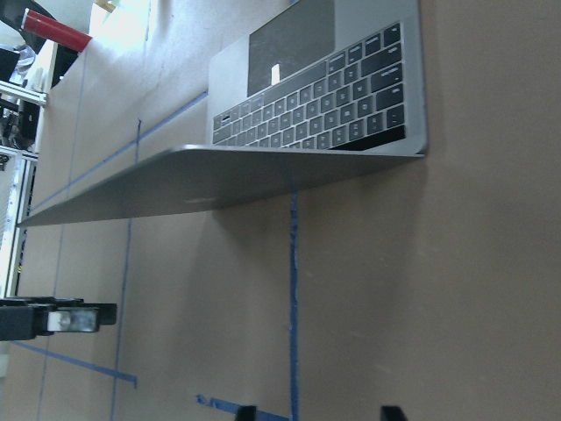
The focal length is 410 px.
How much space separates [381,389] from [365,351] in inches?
1.21

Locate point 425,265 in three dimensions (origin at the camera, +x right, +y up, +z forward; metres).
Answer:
(0.110, -0.043, 0.309)

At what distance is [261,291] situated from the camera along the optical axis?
0.433 metres

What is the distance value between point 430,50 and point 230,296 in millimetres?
327

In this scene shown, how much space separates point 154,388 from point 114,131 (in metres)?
0.514

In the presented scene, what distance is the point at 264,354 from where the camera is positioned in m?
0.415

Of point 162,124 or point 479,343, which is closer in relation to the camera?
point 479,343

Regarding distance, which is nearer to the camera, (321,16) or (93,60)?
(321,16)

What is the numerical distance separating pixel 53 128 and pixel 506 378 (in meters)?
1.337

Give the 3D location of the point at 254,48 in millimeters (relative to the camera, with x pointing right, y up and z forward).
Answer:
(-33, 197, 498)

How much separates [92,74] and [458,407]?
1.048m

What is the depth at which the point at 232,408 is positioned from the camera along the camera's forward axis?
0.437 meters

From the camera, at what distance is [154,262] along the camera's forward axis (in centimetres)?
62.4

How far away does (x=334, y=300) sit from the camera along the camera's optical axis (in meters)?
0.363

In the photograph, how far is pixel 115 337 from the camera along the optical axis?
0.682 m

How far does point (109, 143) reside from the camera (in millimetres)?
841

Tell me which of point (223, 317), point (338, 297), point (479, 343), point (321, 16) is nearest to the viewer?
point (479, 343)

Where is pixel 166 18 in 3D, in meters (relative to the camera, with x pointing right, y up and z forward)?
(-0.209, 0.345, 0.734)

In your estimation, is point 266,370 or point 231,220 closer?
point 266,370

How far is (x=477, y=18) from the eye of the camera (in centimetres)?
30.8

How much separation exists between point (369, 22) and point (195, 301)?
381 millimetres

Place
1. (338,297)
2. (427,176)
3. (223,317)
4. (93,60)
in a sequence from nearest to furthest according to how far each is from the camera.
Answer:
(427,176), (338,297), (223,317), (93,60)

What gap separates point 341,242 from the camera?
366mm
